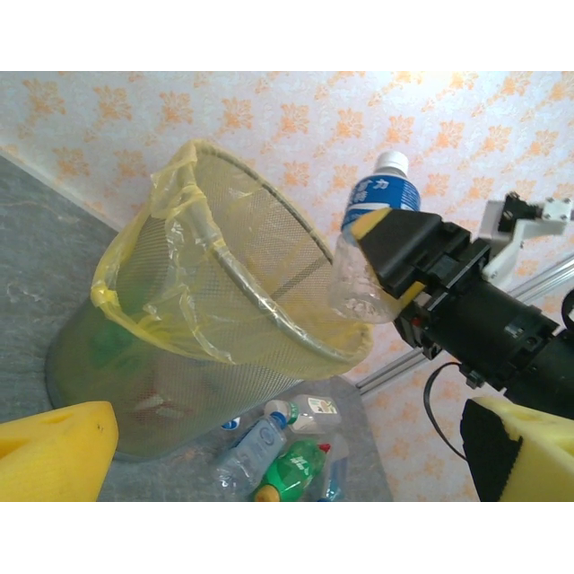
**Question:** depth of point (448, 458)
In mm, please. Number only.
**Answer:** 817

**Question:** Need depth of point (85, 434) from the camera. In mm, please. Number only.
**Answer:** 83

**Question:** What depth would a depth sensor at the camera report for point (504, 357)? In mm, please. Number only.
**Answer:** 212

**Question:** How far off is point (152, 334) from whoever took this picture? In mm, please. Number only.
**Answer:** 279

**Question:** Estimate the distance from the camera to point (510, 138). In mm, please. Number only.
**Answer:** 644

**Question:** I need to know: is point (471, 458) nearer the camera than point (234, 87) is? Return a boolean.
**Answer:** True

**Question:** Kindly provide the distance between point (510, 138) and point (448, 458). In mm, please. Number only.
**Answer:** 695

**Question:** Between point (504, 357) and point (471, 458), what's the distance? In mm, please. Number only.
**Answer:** 151

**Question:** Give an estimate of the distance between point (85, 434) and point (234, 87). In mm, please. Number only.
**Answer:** 574

